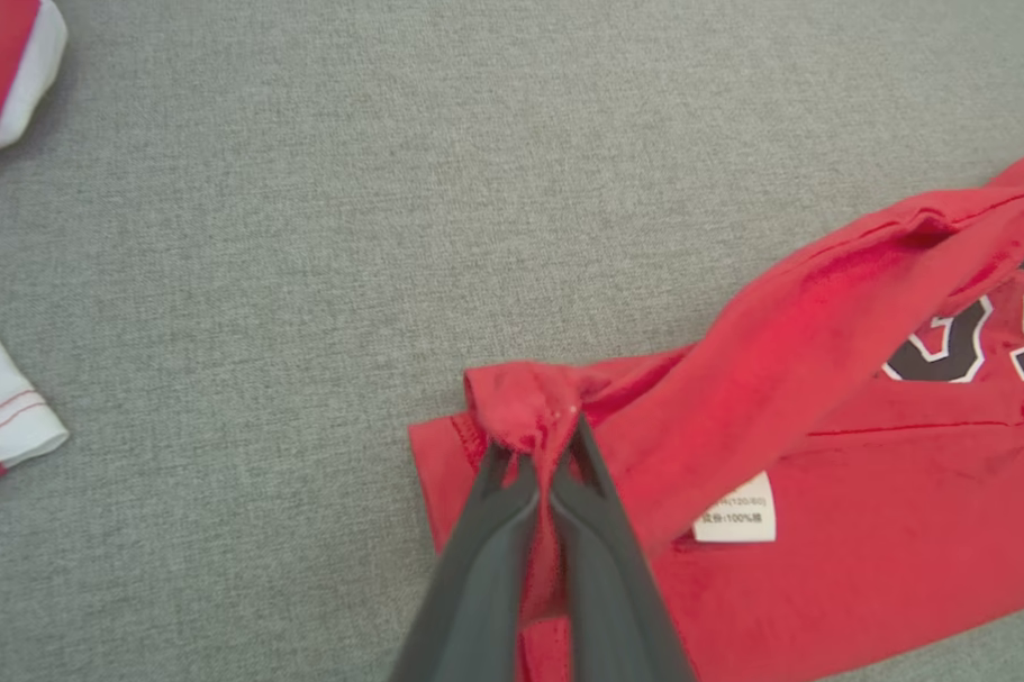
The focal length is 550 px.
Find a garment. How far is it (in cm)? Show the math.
Location: (958, 389)
Edge pixels: (781, 263), (929, 641)
Size in the image = sqrt((929 - 781)^2 + (641 - 263)^2) = 406 px
Real size: about 13.7 cm
Distance from the camera = focal length * real size / size in the image = 550 * 13.7 / 406 = 18.6 cm
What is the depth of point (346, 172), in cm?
20.0
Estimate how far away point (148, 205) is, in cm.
18.4
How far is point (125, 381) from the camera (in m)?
0.163
